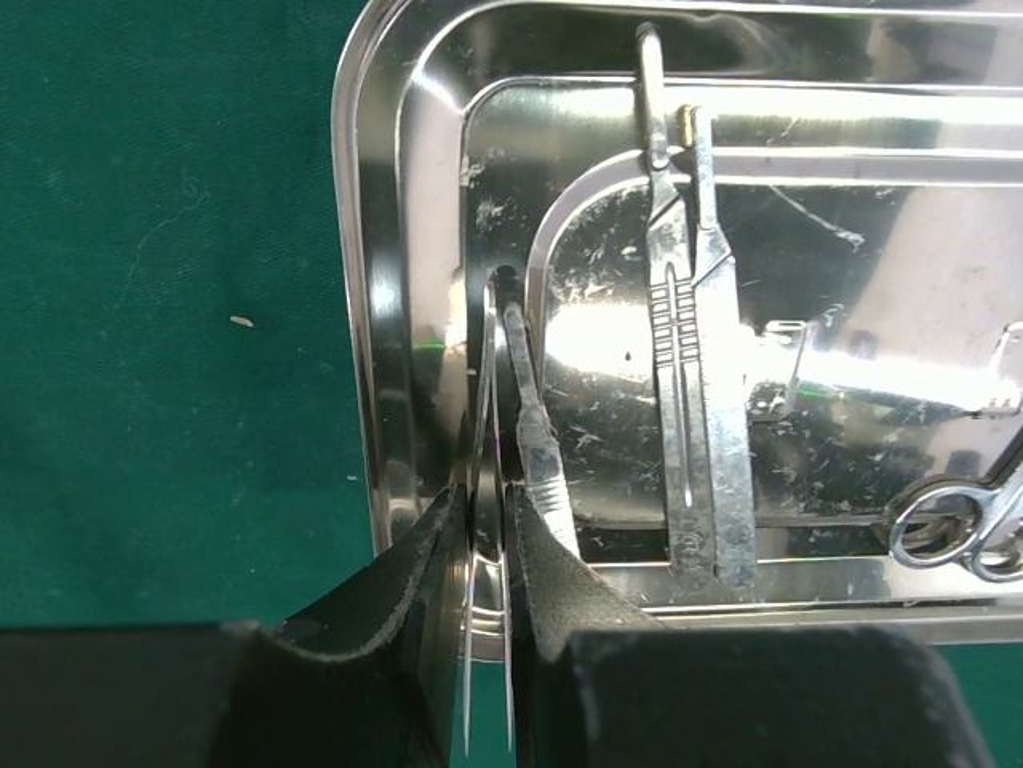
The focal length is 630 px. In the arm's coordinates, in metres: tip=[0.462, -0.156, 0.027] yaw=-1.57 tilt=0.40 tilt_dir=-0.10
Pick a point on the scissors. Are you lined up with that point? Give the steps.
Scissors: at (996, 504)
Going straight down, the gripper lands at: (487, 489)
Gap right in the image ≈ 0.136 m
Gap up in the image ≈ -0.011 m
Image right, in the arm's axes = (cos(yaw), sin(yaw)) = (cos(-1.57), sin(-1.57)) = (0.001, -1.000)
Image up, in the arm's axes = (-sin(yaw), cos(yaw)) = (1.000, 0.001)
Move = gap right * image right + gap up * image up = 0.136 * (0.001, -1.000) + (-0.011) * (1.000, 0.001) = (-0.011, -0.136) m
Goal = tip + move = (0.462, -0.156) + (-0.011, -0.136) = (0.451, -0.292) m
Distance to move = sqrt((-0.011)^2 + (-0.136)^2) = 0.136 m
Lined up (within 0.02 m)? 0.136 >= 0.02, so no
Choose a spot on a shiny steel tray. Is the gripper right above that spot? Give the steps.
Shiny steel tray: at (868, 127)
Going straight down, the gripper lands at: (487, 489)
Gap right in the image ≈ 0.076 m
Gap up in the image ≈ 0.081 m
Image right, in the arm's axes = (cos(yaw), sin(yaw)) = (cos(-1.57), sin(-1.57)) = (0.001, -1.000)
Image up, in the arm's axes = (-sin(yaw), cos(yaw)) = (1.000, 0.001)
Move = gap right * image right + gap up * image up = 0.076 * (0.001, -1.000) + 0.081 * (1.000, 0.001) = (0.081, -0.076) m
Goal = tip + move = (0.462, -0.156) + (0.081, -0.076) = (0.543, -0.232) m
Distance to move = sqrt(0.081^2 + (-0.076)^2) = 0.111 m
Lined up (within 0.02 m)? 0.111 >= 0.02, so no
